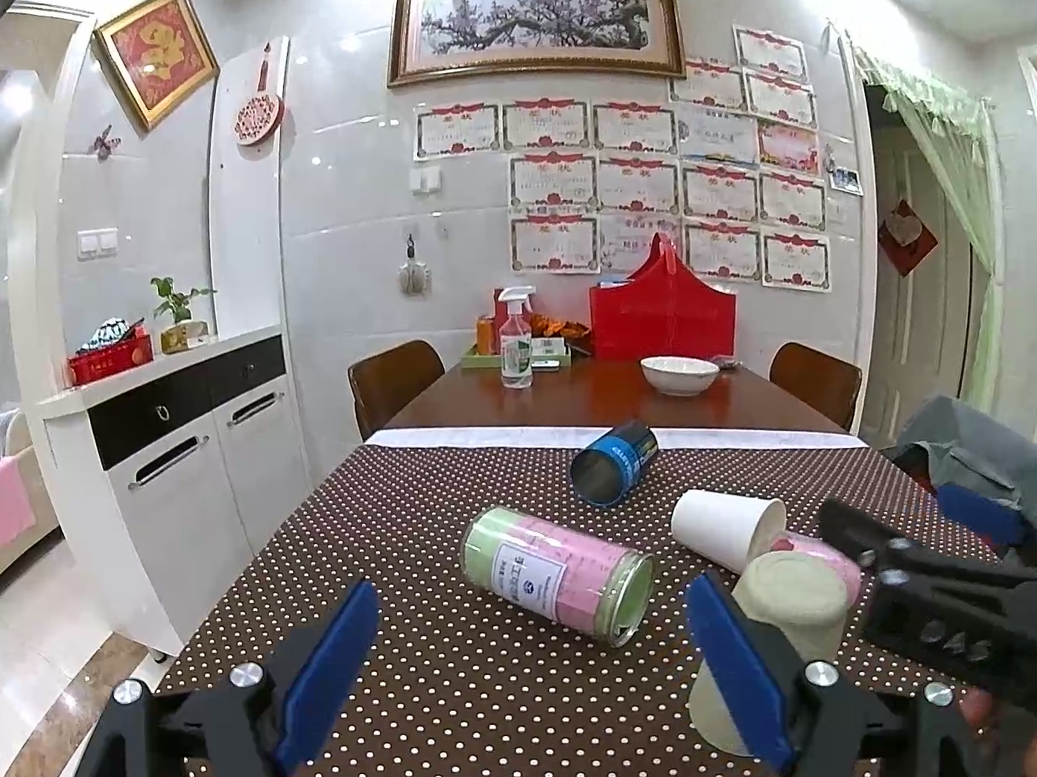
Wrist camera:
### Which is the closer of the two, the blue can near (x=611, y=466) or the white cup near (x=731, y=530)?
The white cup, it seems.

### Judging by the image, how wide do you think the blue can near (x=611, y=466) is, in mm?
I'd say 63 millimetres.

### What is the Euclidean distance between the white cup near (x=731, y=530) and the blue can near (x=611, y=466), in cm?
That's roughly 16.0 centimetres.

